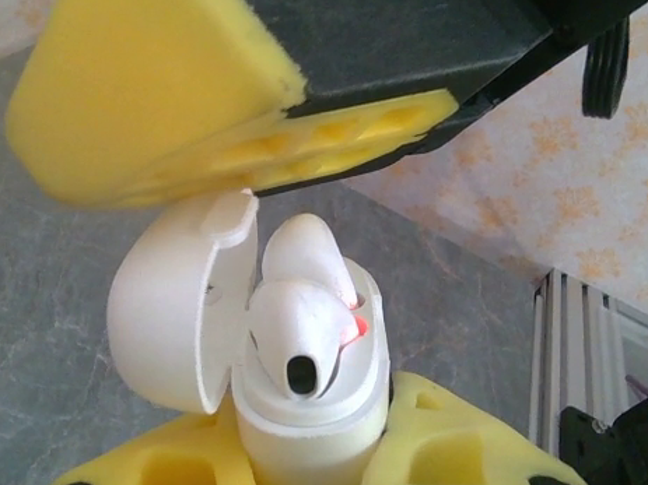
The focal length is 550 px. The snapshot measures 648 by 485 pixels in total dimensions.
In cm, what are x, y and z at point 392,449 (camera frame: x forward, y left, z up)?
(6.9, -0.8, -2.5)

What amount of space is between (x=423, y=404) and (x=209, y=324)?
3.4 centimetres

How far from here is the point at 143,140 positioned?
0.07m

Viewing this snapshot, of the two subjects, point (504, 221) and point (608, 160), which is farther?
point (504, 221)

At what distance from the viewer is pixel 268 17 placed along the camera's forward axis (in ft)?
0.20

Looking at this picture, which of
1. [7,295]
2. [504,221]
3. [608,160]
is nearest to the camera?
[7,295]

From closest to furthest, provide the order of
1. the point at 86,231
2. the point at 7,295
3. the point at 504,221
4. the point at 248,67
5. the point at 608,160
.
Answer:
the point at 248,67
the point at 7,295
the point at 86,231
the point at 608,160
the point at 504,221

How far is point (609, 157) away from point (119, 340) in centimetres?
66.7

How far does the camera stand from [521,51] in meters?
0.08

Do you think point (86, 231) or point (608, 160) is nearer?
point (86, 231)

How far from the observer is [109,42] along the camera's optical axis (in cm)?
6.4

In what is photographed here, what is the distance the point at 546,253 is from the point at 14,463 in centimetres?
62.7

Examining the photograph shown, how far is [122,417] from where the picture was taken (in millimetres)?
409

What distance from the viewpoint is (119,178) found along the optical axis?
2.71 inches

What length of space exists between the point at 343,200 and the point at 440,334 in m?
0.20

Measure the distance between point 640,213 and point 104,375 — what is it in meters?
0.60

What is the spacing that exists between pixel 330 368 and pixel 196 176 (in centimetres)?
3.3

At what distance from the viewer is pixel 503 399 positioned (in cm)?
55.3

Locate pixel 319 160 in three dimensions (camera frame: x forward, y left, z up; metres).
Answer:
(0.097, 0.001, 0.015)

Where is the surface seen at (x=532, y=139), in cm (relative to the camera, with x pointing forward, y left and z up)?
(64.2, -24.2, 12.1)

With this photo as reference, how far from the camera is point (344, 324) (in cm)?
7.0

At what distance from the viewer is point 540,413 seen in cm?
55.9

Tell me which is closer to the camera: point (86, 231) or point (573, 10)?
point (573, 10)
